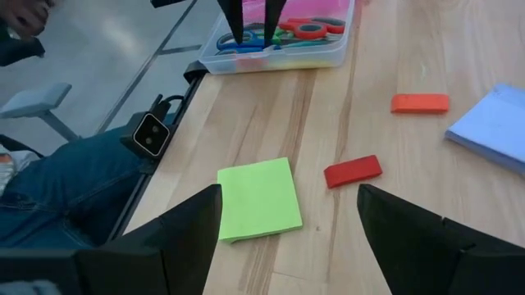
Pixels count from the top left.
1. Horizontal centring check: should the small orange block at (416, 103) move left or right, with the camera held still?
left
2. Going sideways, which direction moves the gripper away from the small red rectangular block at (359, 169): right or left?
left
